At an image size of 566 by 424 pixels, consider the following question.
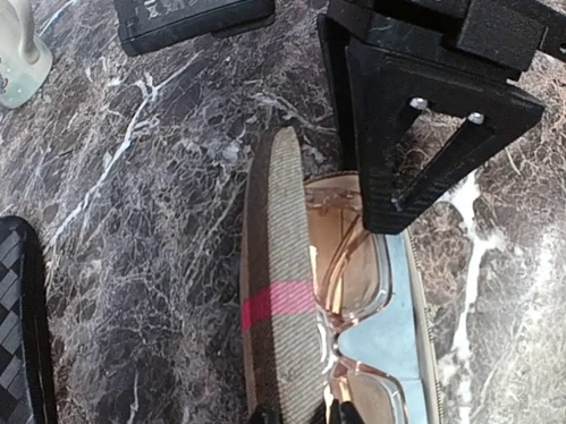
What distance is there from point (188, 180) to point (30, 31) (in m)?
0.213

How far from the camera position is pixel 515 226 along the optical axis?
0.169 metres

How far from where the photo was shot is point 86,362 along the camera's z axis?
0.662 ft

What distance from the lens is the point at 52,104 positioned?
0.299 metres

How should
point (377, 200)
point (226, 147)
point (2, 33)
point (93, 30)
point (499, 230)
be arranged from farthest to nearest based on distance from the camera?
point (93, 30) → point (2, 33) → point (226, 147) → point (499, 230) → point (377, 200)

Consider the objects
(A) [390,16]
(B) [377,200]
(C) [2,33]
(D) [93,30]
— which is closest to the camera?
(A) [390,16]

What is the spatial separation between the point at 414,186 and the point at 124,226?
0.566 feet

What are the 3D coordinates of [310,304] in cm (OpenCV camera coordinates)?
(0.7, 2.5, 10.3)

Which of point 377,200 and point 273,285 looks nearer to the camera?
point 273,285

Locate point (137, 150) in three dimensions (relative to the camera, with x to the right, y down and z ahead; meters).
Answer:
(-0.097, -0.041, 0.247)

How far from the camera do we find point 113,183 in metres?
0.243

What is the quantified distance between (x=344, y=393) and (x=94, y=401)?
15.1 centimetres

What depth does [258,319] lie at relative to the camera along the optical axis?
10.7 cm

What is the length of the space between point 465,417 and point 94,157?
278mm

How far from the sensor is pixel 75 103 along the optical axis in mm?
288

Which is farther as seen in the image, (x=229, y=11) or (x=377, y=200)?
(x=377, y=200)

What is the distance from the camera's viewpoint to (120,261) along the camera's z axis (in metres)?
0.219

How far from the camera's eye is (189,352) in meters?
0.189

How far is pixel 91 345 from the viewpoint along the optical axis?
0.205 m

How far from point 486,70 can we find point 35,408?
26.7 centimetres

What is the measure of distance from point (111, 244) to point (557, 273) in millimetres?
250

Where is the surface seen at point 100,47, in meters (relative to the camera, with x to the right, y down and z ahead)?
(-0.169, -0.151, 0.310)

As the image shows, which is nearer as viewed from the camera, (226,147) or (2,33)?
(226,147)
